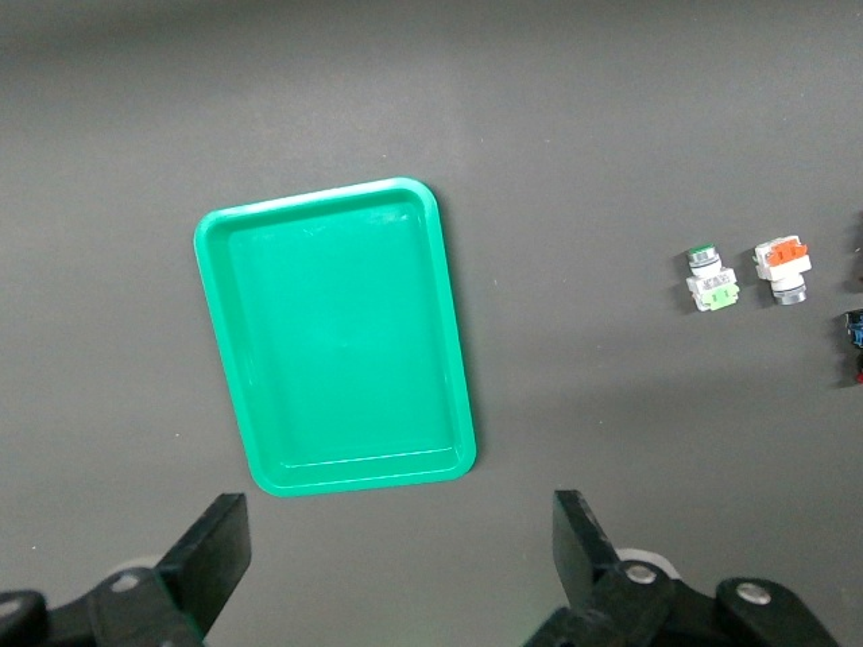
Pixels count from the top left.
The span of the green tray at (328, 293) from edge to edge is 26.2 centimetres.
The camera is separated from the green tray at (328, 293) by 57.7 centimetres.
